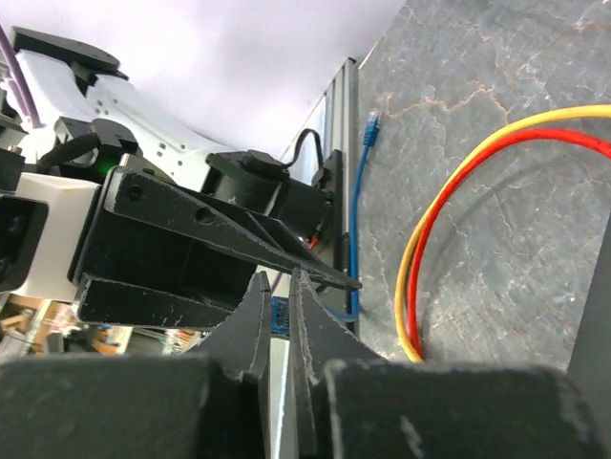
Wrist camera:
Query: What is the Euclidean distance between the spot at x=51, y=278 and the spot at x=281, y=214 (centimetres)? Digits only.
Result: 29.9
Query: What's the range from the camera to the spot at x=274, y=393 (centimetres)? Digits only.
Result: 7.5
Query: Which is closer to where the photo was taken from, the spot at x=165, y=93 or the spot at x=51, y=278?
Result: spot at x=51, y=278
